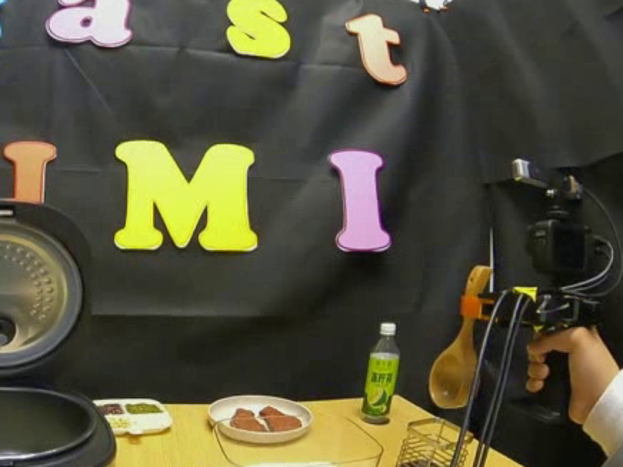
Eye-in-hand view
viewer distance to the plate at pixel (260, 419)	73.3 centimetres
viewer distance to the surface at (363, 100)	120.2 centimetres
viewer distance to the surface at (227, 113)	106.6 centimetres
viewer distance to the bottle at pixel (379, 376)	79.3 centimetres
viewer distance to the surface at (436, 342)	112.3 centimetres
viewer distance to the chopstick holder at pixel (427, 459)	51.8 centimetres
